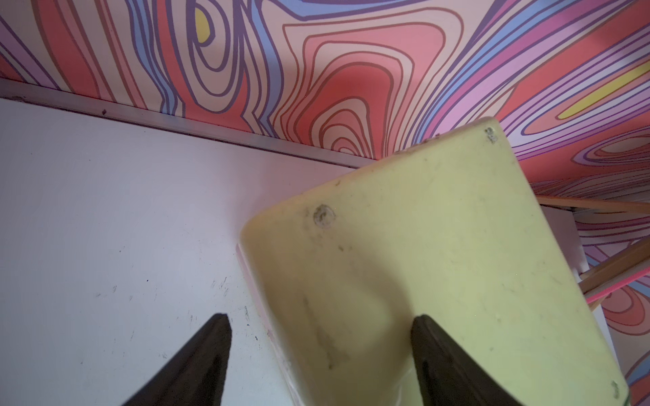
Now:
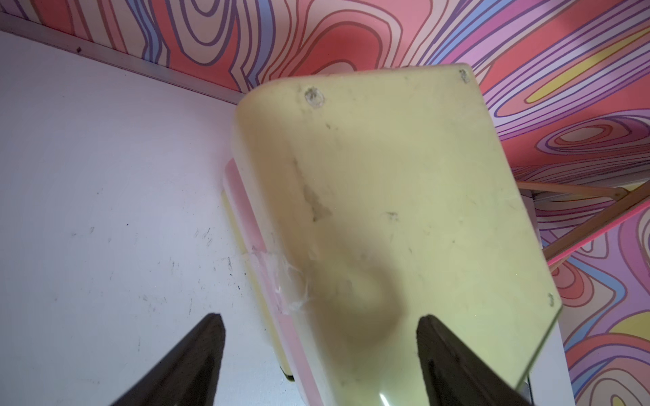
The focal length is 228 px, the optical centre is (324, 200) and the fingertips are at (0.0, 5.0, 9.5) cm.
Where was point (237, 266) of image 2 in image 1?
[254, 316]
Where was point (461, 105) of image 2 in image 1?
[490, 172]
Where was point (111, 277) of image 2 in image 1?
[133, 336]
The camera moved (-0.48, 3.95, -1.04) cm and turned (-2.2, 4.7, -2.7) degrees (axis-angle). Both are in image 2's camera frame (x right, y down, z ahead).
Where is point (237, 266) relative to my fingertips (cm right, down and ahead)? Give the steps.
Match in image 1: (254, 316)
Lens distortion: small, but non-square pixels can throw off triangulation
Depth ≈ 28.6 cm
Right of the camera ≈ -11.0 cm
Down from the camera ≈ 7.8 cm
Offset = (right, down, depth) - fingertips = (-11.0, 7.8, 28.6) - (0.0, 5.0, 9.5) = (-11.0, 2.8, 19.1) cm
Is that point where the fingertips would close? no
